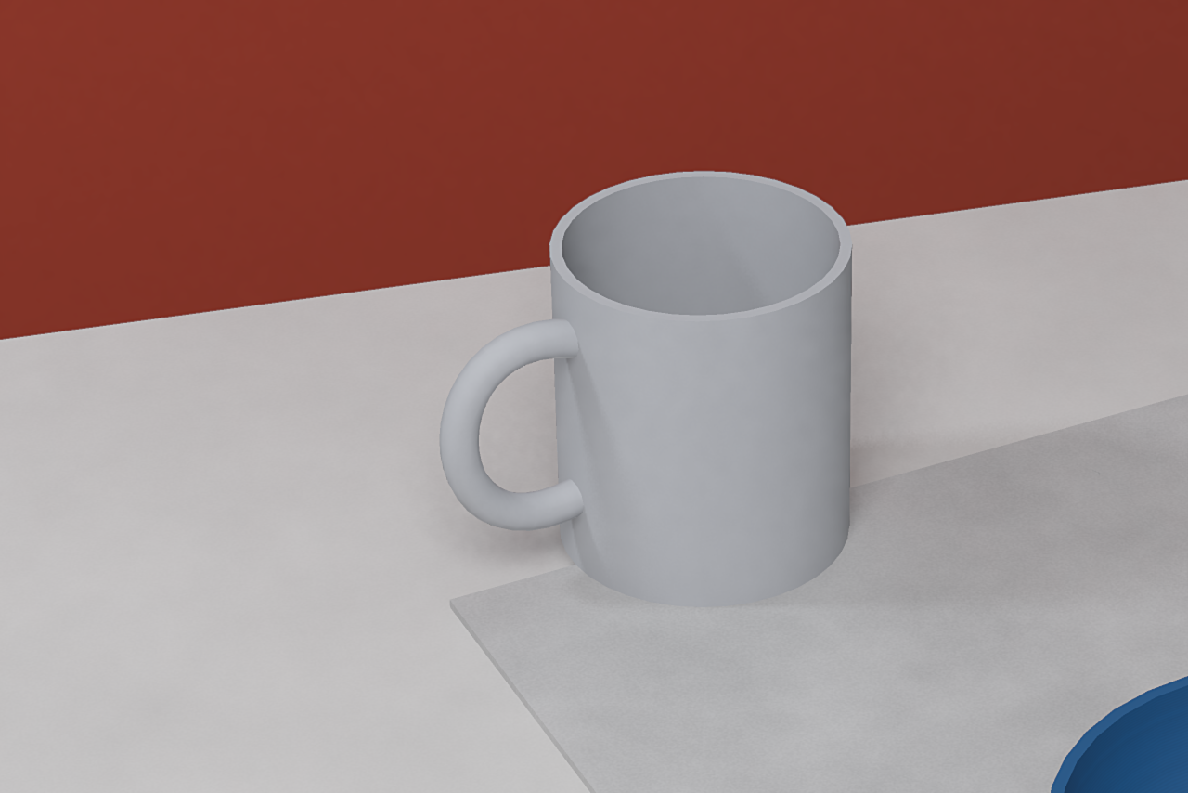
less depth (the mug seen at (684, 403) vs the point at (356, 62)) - The mug seen at (684, 403).
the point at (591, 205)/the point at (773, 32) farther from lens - The point at (773, 32).
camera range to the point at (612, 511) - 104 centimeters.
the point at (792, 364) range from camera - 101 centimeters.
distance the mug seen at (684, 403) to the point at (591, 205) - 7 centimeters.
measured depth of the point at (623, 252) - 107 centimeters.
